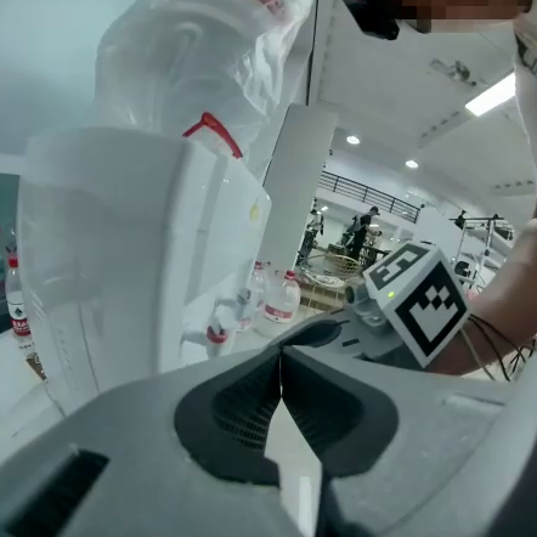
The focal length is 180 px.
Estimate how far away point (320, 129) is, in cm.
130.7
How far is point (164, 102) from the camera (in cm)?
13.8
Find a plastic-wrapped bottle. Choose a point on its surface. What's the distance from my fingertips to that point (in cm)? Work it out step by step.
Where the fingertips would meet: pixel (293, 342), depth ≈ 11.0 cm
Plastic-wrapped bottle: pixel (283, 294), depth ≈ 128.4 cm
Forward = object depth − fingertip depth = 128.4 − 11.0 = 117.4 cm
Right of the fingertips ≈ 1.4 cm
Down from the fingertips ≈ 20.2 cm
Straight-line distance = √(forward² + right² + down²) = √(117.4² + 1.4² + 20.2²) = 119.1 cm
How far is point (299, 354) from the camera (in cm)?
9.5
